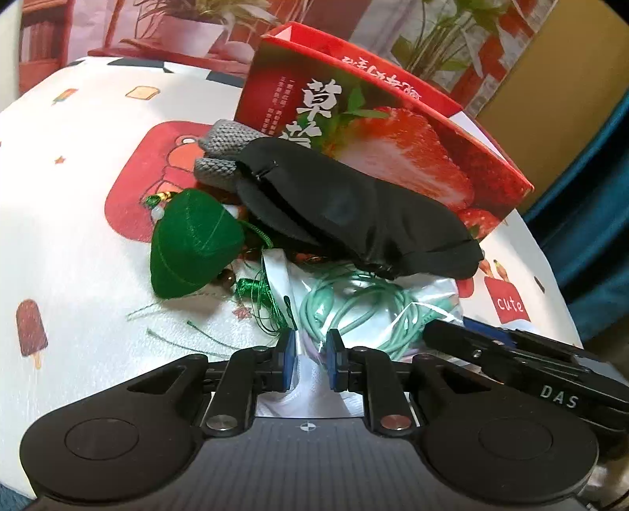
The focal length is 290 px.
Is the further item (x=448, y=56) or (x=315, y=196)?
(x=448, y=56)

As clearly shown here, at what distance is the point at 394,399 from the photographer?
69 mm

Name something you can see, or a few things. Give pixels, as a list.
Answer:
- clear cable bag (354, 307)

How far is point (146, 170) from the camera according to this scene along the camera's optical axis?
222 millimetres

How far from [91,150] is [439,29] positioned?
2.273 ft

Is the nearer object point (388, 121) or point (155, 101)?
point (388, 121)

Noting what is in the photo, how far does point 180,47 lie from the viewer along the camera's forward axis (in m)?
0.48

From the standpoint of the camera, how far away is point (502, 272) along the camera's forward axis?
0.38 metres

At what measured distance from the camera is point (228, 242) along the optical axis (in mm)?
157

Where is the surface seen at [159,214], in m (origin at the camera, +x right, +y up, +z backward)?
(-0.088, 0.024, -0.150)

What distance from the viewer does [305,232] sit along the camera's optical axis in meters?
0.19

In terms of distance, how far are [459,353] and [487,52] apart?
0.74 metres

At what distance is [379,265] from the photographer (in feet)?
0.67

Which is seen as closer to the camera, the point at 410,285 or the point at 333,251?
the point at 333,251

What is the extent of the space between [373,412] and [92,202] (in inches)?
9.16

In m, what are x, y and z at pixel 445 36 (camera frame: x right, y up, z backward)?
(0.299, 0.500, -0.486)

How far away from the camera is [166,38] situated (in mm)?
450
